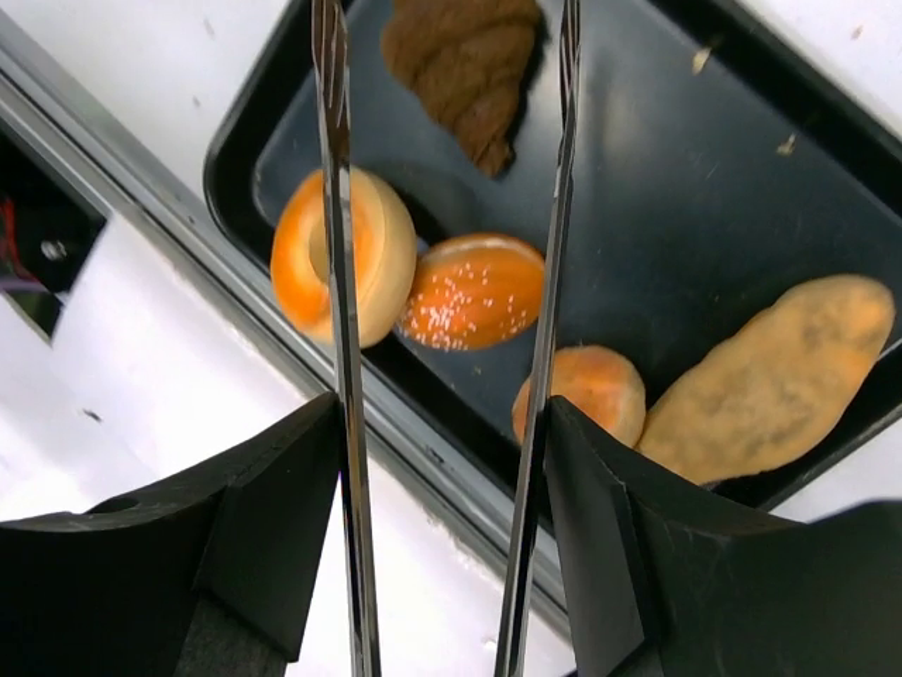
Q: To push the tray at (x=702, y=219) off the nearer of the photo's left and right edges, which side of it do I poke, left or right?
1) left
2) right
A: 1)
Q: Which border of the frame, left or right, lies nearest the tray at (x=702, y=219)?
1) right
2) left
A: 1)
